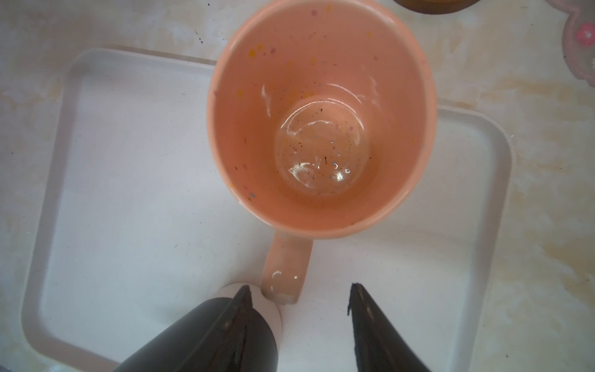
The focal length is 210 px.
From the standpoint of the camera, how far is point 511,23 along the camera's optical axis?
0.532 ft

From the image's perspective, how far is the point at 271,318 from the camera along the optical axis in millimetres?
155

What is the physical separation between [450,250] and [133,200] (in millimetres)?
276

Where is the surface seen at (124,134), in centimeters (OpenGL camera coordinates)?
(-16.6, 4.1, -19.8)

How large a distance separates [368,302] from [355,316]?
0.035 feet

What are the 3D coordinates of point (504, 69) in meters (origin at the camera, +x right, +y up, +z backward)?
(0.162, 0.081, -0.162)

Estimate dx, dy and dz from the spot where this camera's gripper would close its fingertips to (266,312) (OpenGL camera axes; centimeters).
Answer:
(-2.4, -4.1, -6.0)

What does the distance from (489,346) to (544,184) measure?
0.12m

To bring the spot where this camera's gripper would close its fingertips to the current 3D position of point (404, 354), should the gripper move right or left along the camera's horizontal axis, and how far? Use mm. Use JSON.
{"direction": "right", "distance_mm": 31}

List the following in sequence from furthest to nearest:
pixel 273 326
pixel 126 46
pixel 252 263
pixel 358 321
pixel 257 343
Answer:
pixel 126 46 > pixel 252 263 > pixel 273 326 > pixel 257 343 > pixel 358 321

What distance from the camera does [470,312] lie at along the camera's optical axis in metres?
0.16

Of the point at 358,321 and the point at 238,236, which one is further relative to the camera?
the point at 238,236

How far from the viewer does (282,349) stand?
174 millimetres

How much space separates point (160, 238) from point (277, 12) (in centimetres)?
19.5

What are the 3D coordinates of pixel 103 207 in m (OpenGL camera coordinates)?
(-0.186, -0.024, -0.198)

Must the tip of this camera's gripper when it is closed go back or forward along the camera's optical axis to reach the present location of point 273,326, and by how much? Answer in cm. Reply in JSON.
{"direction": "forward", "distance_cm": 5.8}

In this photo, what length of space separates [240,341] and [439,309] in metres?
0.16

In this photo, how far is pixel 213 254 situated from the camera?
0.18m

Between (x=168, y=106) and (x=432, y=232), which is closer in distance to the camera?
(x=432, y=232)

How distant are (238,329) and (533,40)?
0.27 m

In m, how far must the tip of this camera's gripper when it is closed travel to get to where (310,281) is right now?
0.08

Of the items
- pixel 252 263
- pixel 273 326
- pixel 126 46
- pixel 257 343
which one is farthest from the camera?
pixel 126 46

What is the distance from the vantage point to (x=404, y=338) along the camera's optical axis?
0.16 meters

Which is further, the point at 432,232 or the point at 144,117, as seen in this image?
the point at 144,117

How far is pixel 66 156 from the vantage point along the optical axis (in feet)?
0.68

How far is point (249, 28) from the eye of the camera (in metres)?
0.09

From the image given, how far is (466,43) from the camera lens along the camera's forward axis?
166mm
